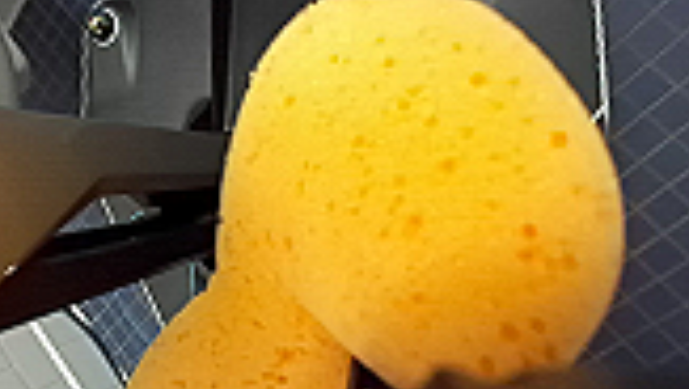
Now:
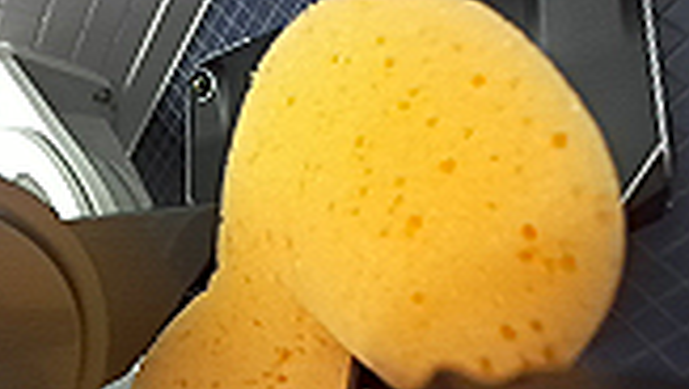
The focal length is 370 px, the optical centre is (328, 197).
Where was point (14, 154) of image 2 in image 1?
out of view
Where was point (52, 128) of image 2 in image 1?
out of view
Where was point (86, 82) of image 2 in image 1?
out of view
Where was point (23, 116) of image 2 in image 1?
out of view
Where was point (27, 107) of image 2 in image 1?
out of view
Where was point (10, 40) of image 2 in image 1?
out of view
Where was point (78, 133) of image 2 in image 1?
out of view
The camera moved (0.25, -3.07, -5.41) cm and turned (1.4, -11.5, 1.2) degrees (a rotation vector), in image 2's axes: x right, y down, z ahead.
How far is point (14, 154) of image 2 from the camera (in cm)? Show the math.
Same point in image 1: out of view, so can't triangulate
Estimated depth: about 65.9 cm
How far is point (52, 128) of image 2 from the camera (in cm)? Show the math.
Same point in image 1: out of view, so can't triangulate
Estimated depth: about 66.4 cm
